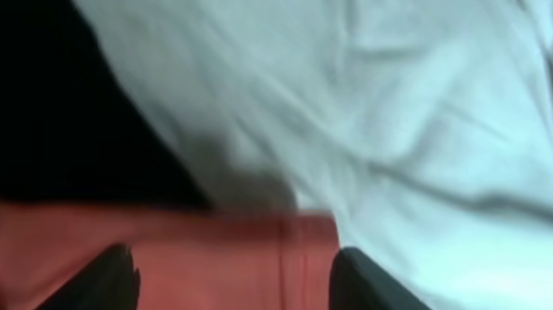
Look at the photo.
Is it an upward or downward move in the gripper's image to point at the white garment at [389, 13]?
up
Current distance from fingertips to the black garment at [29, 119], in millimetres? Just the number.
96
Estimate the distance between the camera and the white garment at [389, 13]. [millimetres] Just the number.
131
For the next grasp on the white garment at [389, 13], shift left or shift right?
right
